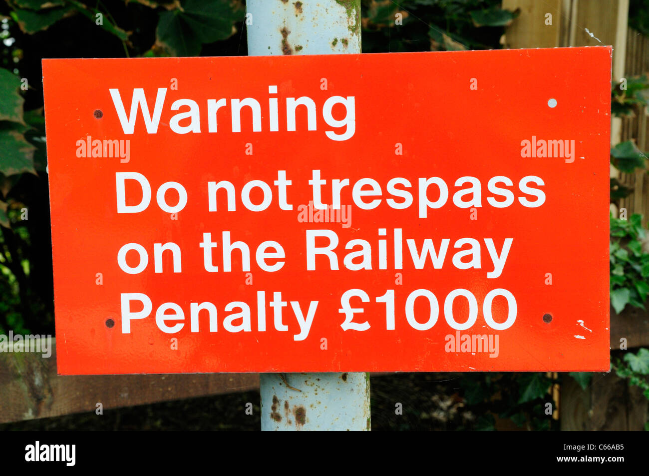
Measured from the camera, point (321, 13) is 573 mm away.
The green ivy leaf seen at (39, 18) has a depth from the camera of 820 mm.
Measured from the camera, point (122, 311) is 599 mm away.
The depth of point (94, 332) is 602 mm.
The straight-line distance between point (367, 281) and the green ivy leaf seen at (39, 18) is 449 mm.
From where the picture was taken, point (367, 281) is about 591 mm away.
